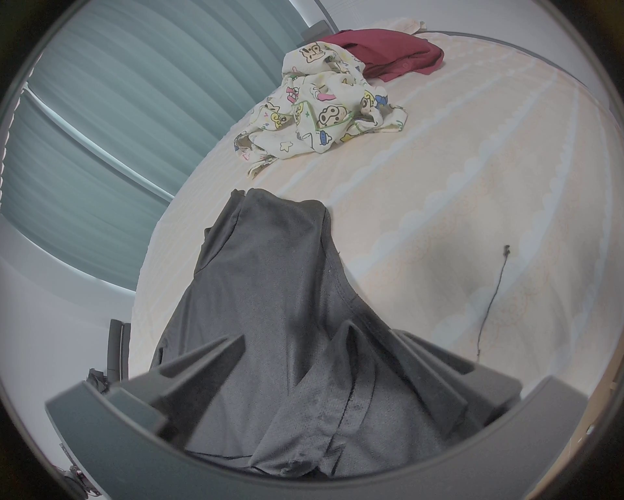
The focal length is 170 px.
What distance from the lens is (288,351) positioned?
0.121 meters

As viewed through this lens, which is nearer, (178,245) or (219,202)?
(219,202)

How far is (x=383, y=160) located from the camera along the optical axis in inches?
6.20

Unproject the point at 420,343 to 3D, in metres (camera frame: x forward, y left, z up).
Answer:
(0.068, -0.054, -0.046)

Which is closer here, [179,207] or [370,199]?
[370,199]

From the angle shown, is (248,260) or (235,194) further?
(235,194)

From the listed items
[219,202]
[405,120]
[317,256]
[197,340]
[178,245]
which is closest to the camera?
[317,256]

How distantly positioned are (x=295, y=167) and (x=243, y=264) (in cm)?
15.5

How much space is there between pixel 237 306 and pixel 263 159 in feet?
0.825

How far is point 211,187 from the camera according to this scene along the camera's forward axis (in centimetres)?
45.3

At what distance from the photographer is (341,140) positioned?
0.201 m

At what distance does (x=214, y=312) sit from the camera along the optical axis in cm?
19.4

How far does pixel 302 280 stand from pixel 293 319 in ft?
0.107

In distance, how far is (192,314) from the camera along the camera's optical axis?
0.223 meters

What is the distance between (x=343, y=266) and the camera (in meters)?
0.139

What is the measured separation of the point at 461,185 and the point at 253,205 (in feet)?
0.706

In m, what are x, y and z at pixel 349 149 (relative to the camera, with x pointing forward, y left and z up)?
(0.190, -0.048, 0.126)

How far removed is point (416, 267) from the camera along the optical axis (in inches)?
4.29

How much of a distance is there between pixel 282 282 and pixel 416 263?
0.373 ft

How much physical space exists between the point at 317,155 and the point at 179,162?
147.1 centimetres

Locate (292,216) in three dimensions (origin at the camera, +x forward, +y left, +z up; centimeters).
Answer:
(15.6, 1.8, 3.1)

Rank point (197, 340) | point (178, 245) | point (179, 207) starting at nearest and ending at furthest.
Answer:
point (197, 340)
point (178, 245)
point (179, 207)

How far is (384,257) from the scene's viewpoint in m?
0.124
